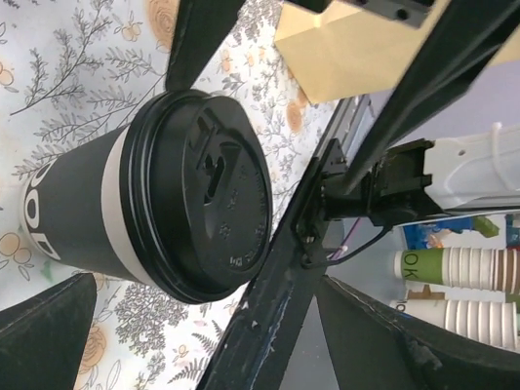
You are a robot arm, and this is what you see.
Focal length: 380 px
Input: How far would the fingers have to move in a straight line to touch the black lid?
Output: ~42 millimetres
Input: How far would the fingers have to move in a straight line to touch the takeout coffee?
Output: ~38 millimetres
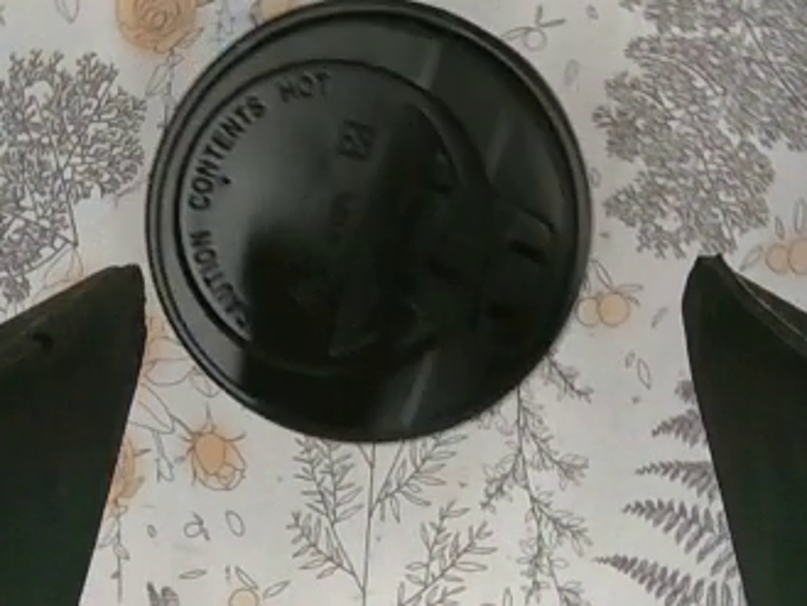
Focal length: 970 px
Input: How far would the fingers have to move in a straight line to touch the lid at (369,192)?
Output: ~32 millimetres
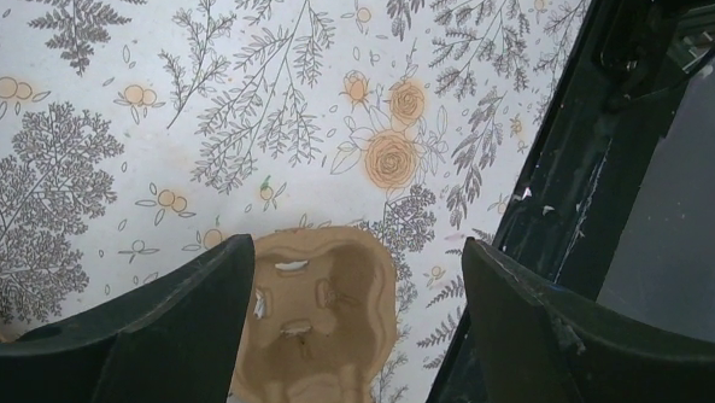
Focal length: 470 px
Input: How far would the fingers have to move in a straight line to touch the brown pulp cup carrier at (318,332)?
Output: ~188 millimetres
